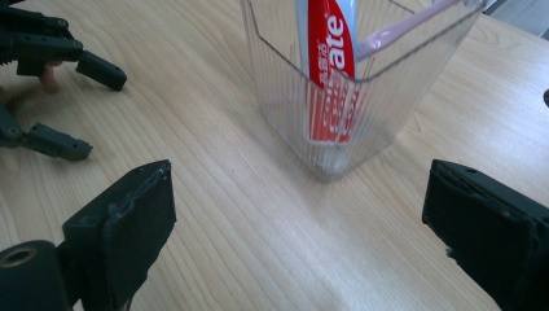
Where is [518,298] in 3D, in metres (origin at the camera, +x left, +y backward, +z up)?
(-0.054, -0.061, -0.031)

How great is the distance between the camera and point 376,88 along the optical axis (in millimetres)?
140

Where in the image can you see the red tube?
[330, 71]

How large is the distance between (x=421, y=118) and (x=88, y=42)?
37.2cm

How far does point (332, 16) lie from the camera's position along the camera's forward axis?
0.542 feet

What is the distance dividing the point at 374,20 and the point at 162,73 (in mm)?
211

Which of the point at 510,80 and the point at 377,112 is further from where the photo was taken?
the point at 510,80

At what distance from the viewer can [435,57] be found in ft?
0.533

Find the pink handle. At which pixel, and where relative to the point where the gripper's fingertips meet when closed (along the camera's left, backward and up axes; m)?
(403, 26), offset (-0.070, -0.058, 0.085)

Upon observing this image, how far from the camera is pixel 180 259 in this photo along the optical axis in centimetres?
18.8

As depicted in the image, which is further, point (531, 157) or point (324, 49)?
point (531, 157)

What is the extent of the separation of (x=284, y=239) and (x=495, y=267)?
138 millimetres

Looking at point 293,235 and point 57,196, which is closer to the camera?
point 293,235

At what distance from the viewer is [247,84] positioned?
280 millimetres

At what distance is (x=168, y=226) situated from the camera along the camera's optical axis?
8.7cm

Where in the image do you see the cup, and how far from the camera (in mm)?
(363, 105), 145 mm

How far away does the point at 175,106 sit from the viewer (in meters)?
0.267

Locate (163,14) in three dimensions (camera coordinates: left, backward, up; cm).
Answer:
(14.1, -35.7, 17.9)

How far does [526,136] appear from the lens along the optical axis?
0.236m

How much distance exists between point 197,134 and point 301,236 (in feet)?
0.412
